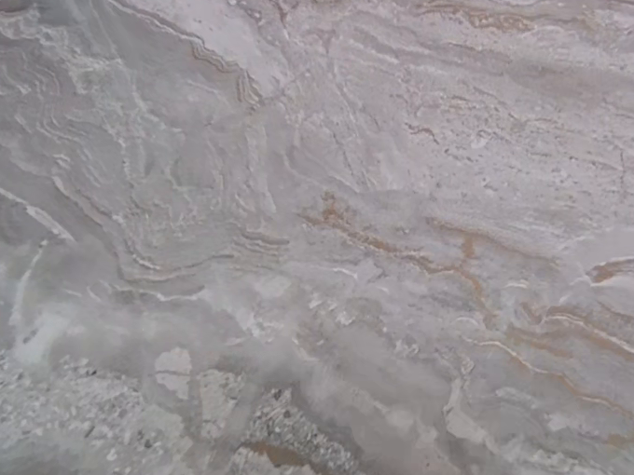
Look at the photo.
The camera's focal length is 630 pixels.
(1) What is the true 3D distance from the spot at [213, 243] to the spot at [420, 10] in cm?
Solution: ~13.6 cm
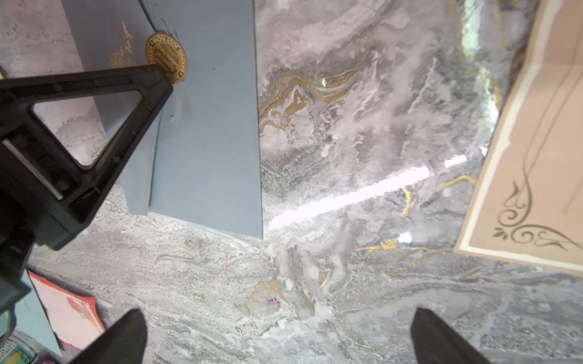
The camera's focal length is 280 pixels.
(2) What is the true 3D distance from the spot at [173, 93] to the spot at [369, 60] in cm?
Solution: ~10.8 cm
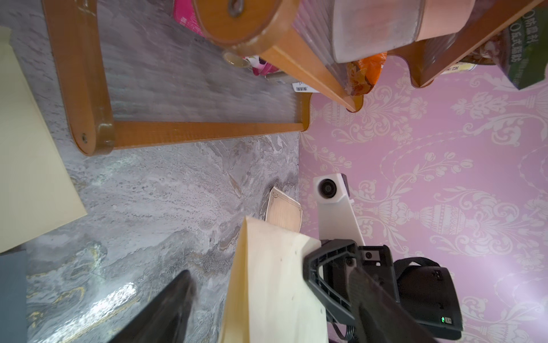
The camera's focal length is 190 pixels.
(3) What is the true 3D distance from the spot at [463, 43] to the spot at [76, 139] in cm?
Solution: ~38.5 cm
